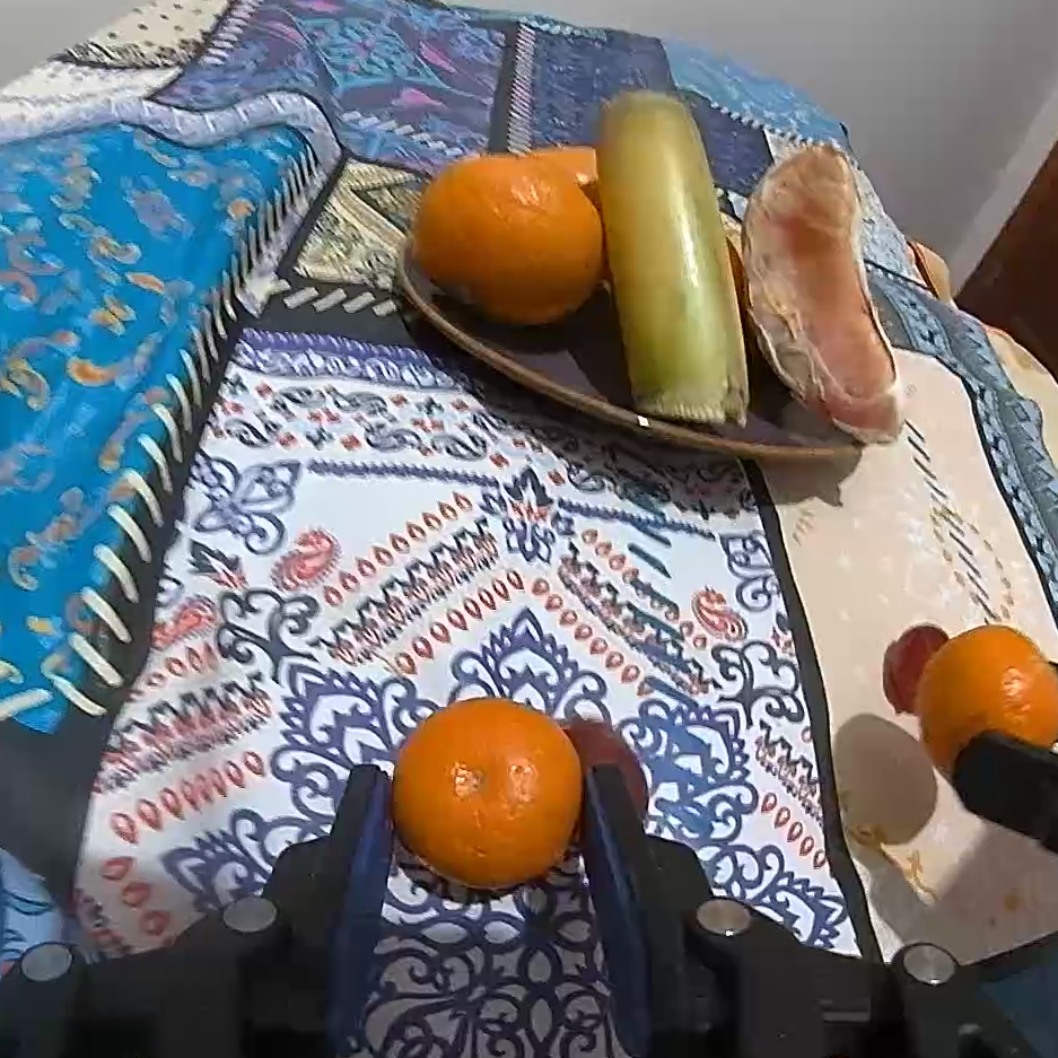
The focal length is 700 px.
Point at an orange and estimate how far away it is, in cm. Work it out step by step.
Position in the image: (486, 775)
Opposite edges: (452, 877), (520, 706)
Size in pixels = √((520 - 452)² + (877 - 706)²) = 184 px
Real size ≈ 3.2 cm
Depth = focal length · real size / size in pixels = 700 · 3.2 / 184 = 12.2 cm
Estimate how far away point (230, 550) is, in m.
0.159
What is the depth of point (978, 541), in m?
0.236
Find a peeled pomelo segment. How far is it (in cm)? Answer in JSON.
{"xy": [812, 311], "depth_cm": 19.2}
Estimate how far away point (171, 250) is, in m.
0.193
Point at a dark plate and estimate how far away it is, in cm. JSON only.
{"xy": [574, 361], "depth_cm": 21.8}
